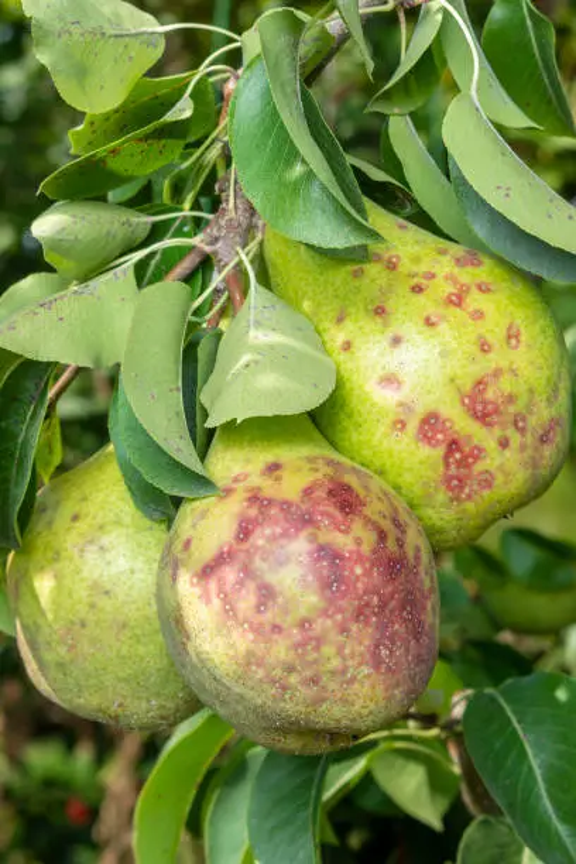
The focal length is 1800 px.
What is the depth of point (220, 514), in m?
0.466
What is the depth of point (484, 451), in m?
0.484
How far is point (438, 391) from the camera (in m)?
0.483
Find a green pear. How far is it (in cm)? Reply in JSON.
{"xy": [436, 372], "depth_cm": 48.3}
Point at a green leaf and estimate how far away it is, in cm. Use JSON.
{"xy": [295, 110], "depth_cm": 47.3}
